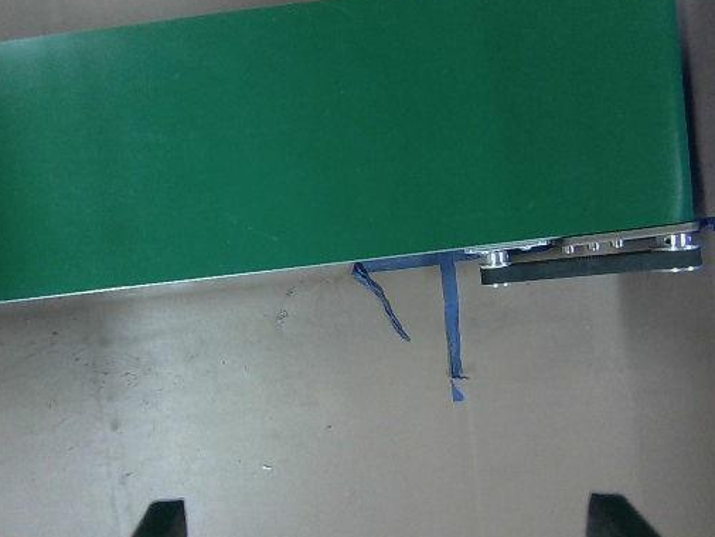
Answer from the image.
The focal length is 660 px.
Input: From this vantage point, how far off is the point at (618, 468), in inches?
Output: 18.3 inches.
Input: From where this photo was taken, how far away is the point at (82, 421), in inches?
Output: 18.0 inches.
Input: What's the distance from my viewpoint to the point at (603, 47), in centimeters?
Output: 37.9 centimeters.
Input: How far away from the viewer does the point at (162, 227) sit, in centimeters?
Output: 38.3 centimeters.
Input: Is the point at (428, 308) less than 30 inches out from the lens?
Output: Yes.
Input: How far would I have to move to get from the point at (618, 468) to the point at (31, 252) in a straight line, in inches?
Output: 16.2 inches.
